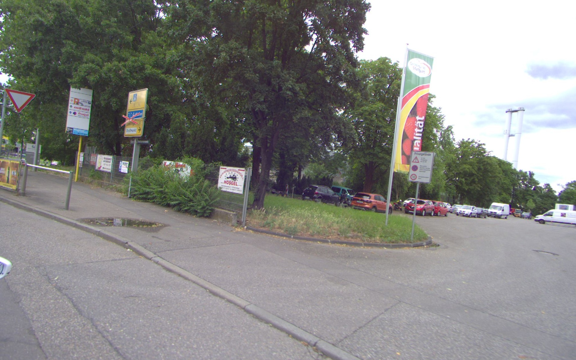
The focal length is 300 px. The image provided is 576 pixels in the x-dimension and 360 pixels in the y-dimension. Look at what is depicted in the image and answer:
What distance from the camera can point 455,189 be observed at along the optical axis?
72246 mm

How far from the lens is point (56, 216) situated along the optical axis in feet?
22.5

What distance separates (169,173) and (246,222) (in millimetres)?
3671

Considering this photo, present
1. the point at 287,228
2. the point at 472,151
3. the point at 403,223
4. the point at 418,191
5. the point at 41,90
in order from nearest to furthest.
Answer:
1. the point at 287,228
2. the point at 403,223
3. the point at 41,90
4. the point at 418,191
5. the point at 472,151

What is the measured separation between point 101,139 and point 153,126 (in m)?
4.51

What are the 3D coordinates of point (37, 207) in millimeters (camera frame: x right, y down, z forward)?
(-6465, 482, 7611)

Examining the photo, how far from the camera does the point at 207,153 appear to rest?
37.8 feet

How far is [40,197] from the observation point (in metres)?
9.25

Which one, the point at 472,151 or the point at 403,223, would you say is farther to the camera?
the point at 472,151

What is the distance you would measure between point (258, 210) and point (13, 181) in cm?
774

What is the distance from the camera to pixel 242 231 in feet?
25.8

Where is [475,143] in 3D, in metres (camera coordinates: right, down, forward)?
(47.95, -11.02, 76.11)

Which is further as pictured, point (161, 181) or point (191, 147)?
point (191, 147)

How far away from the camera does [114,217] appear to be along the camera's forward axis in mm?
7642

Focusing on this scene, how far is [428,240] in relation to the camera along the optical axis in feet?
35.1

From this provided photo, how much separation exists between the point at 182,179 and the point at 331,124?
5.05m

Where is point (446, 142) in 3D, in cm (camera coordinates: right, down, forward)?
(3037, -837, 5704)

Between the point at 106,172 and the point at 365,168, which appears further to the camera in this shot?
the point at 365,168

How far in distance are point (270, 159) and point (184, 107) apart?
9345 millimetres

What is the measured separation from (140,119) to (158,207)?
12.0 feet

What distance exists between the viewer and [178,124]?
1177cm

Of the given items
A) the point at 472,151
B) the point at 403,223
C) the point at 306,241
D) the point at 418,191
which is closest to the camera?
the point at 306,241

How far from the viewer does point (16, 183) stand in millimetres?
9045
